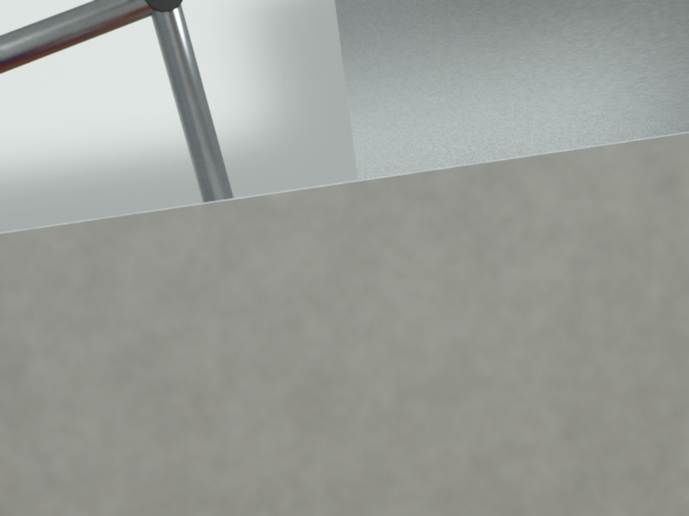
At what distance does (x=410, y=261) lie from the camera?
0.727 meters

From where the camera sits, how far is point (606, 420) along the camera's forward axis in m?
0.789

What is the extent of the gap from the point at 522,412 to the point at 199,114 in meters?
0.741

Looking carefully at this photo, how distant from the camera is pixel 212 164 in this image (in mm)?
1294

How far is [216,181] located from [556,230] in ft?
2.229

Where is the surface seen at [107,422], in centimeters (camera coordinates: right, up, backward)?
(-19.7, -13.7, -68.6)

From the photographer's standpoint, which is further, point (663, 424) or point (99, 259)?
point (663, 424)

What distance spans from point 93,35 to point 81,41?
0.066 ft

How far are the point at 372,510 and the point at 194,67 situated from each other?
2.584 ft

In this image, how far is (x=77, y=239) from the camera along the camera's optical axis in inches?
26.15

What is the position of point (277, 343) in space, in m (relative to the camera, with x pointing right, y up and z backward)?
(-0.057, -0.074, -0.710)

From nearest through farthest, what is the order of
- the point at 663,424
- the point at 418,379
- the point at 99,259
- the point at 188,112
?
the point at 99,259 < the point at 418,379 < the point at 663,424 < the point at 188,112

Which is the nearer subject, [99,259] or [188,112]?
[99,259]

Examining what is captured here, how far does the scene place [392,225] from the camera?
2.362 ft

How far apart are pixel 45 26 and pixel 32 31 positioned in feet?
0.065

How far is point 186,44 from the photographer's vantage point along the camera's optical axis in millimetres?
1267

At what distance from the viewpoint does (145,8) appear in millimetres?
1245

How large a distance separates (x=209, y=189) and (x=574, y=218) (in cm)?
69.2

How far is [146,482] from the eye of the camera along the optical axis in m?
0.699

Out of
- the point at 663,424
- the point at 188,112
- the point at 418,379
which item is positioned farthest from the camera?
the point at 188,112

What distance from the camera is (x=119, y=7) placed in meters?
1.229

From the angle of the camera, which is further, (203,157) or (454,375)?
(203,157)

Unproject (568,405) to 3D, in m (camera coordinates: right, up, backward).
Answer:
(0.212, -0.139, -0.778)
